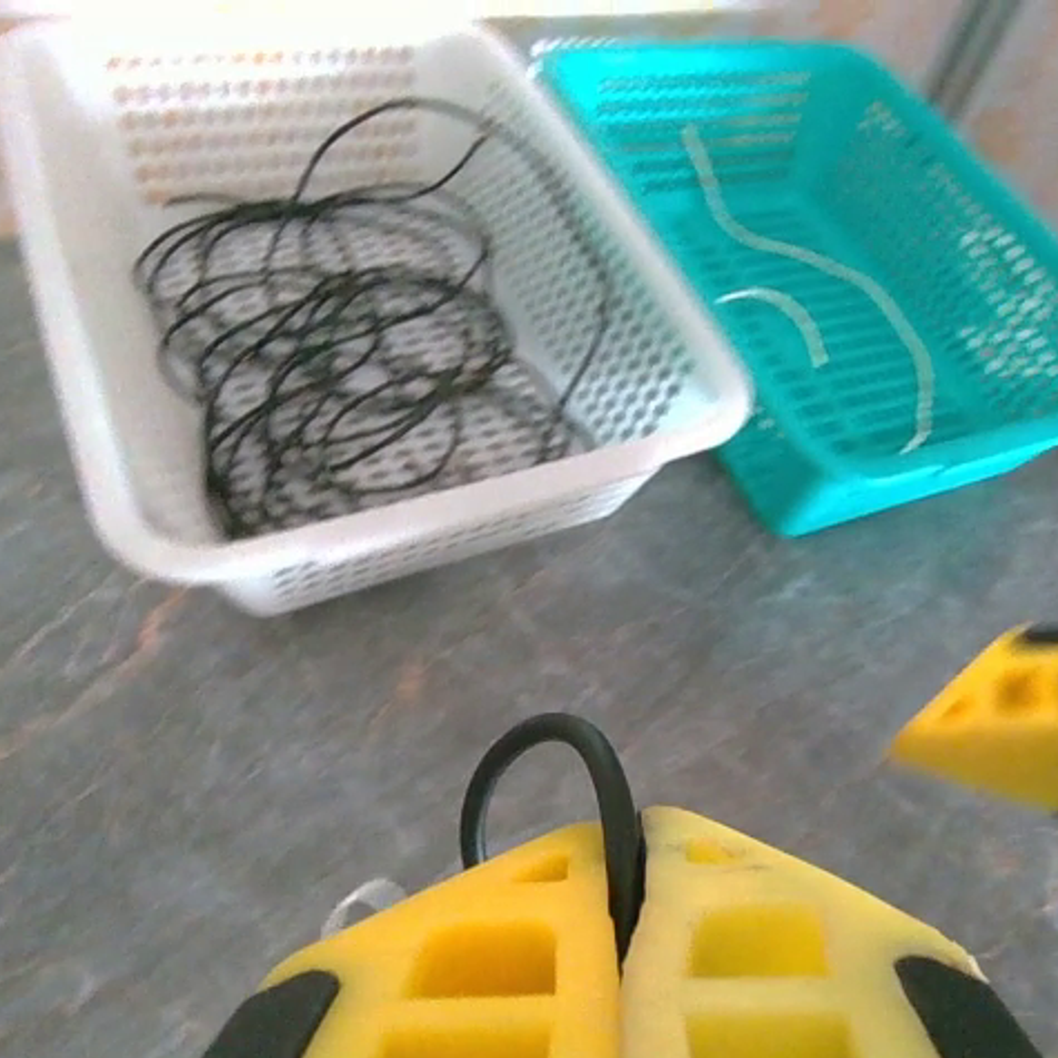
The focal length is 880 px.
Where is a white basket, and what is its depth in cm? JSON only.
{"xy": [123, 116], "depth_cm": 46.5}
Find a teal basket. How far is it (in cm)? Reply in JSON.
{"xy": [925, 344], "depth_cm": 60.0}
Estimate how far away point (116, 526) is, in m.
0.29
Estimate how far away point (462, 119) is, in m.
0.53
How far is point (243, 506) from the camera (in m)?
0.41
